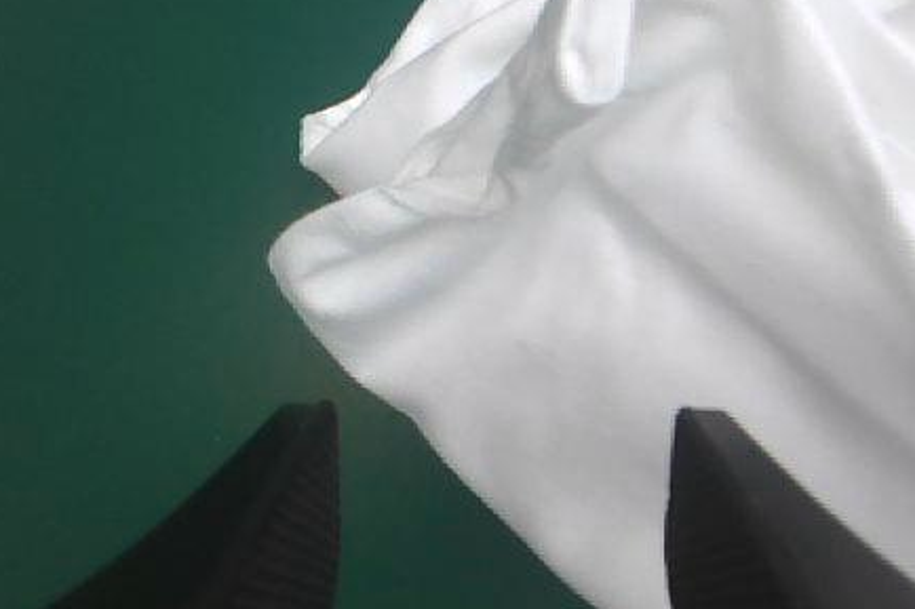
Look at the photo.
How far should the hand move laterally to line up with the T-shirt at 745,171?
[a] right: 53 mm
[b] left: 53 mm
[a]
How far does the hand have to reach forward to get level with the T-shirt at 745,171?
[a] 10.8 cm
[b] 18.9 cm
[a]
